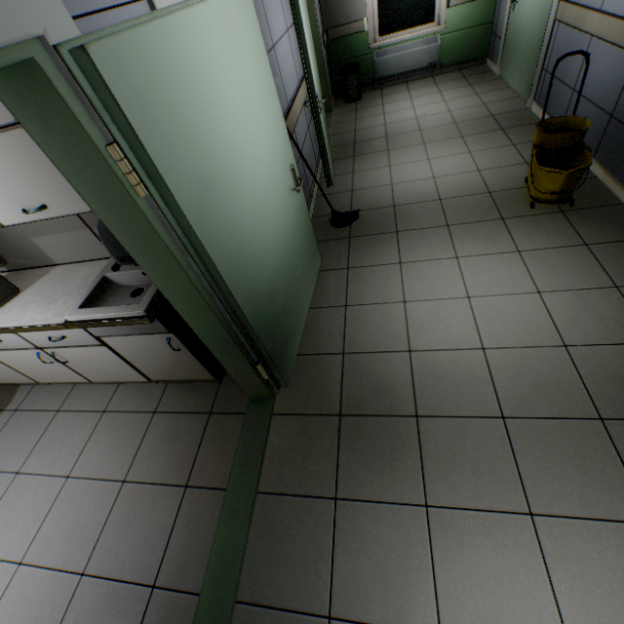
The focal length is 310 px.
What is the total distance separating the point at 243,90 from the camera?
5.57 ft

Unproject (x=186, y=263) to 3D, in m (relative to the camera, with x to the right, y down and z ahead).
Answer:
(-0.56, -0.22, 1.41)

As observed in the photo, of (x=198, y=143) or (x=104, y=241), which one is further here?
(x=104, y=241)

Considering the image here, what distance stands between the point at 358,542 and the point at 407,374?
1053 mm

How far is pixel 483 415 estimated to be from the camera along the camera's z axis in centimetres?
193

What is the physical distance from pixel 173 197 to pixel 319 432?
164cm

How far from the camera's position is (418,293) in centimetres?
268

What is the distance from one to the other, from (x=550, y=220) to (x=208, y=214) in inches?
122

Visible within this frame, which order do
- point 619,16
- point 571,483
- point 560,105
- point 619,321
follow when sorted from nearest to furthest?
point 571,483
point 619,321
point 619,16
point 560,105

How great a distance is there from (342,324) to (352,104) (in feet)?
18.3

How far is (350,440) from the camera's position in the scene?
2018mm

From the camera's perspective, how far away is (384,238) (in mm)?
3273

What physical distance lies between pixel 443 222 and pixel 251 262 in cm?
232

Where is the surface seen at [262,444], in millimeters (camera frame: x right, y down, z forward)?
(-332, 891, 2104)

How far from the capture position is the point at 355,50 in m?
6.07

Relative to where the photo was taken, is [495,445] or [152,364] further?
[152,364]

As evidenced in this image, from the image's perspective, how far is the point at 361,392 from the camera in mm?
2215

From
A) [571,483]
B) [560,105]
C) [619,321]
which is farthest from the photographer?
[560,105]

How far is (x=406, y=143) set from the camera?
4582mm

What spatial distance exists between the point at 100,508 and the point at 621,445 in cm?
317

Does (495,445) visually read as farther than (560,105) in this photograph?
No

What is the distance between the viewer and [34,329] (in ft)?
6.58

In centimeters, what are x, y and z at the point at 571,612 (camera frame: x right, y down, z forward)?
(112, 129, 134)
